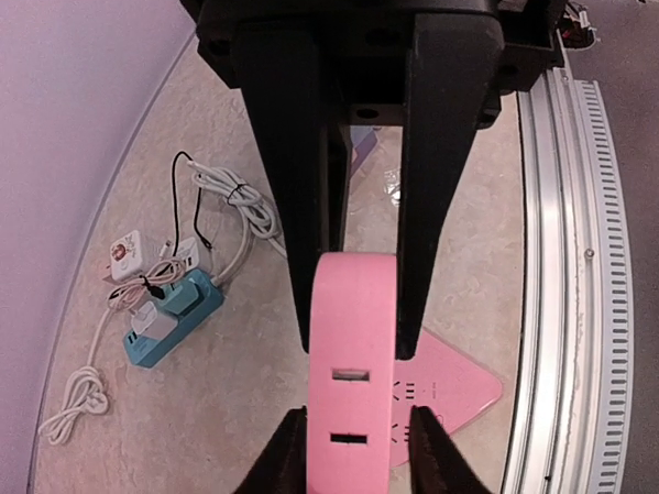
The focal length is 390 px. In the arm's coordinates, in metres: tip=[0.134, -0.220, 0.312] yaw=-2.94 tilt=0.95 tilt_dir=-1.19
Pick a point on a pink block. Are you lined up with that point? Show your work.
Pink block: pixel (353, 313)
Where the gripper would land if it went straight down: (432, 412)
Offset right in the image ~ 0.009 m (as if seen from straight overhead; perspective puts the point's pixel left of the landing spot)
Offset up in the image ~ 0.022 m
Image right, in the arm's axes = (cos(yaw), sin(yaw)) = (cos(-2.94), sin(-2.94)) = (-0.980, -0.200)
Image up, in the arm's axes = (-sin(yaw), cos(yaw)) = (0.200, -0.980)
Move = offset right * image right + offset up * image up = 0.009 * (-0.980, -0.200) + 0.022 * (0.200, -0.980) = (-0.004, -0.023) m
New position = tip + move = (0.134, -0.220) + (-0.004, -0.023) = (0.130, -0.243) m
Distance to move = sqrt((-0.004)**2 + (-0.023)**2) = 0.023 m
Lined up (within 0.02 m)? 0.023 >= 0.02, so no
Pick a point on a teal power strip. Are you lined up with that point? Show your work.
Teal power strip: pixel (194, 298)
Where the gripper would land if it went straight down: (432, 412)
Offset right in the image ~ -0.263 m
Offset up in the image ~ 0.128 m
Image right, in the arm's axes = (cos(yaw), sin(yaw)) = (cos(-2.94), sin(-2.94)) = (-0.980, -0.200)
Image up, in the arm's axes = (-sin(yaw), cos(yaw)) = (0.200, -0.980)
Move = offset right * image right + offset up * image up = -0.263 * (-0.980, -0.200) + 0.128 * (0.200, -0.980) = (0.283, -0.073) m
New position = tip + move = (0.134, -0.220) + (0.283, -0.073) = (0.417, -0.293) m
Distance to move = sqrt(0.283**2 + (-0.073)**2) = 0.292 m
Lined up (within 0.02 m)? 0.292 >= 0.02, so no
